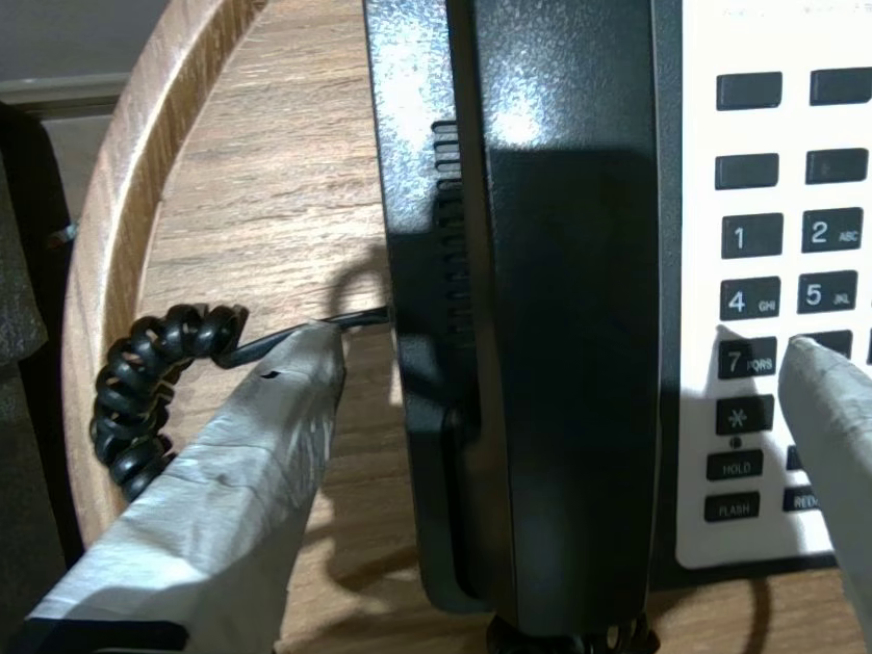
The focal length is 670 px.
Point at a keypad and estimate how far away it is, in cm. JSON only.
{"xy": [816, 291], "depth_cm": 16.6}
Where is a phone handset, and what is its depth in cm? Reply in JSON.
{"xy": [560, 312], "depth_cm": 12.4}
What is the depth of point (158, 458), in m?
0.189
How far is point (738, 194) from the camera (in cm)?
15.8
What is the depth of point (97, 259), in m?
0.183
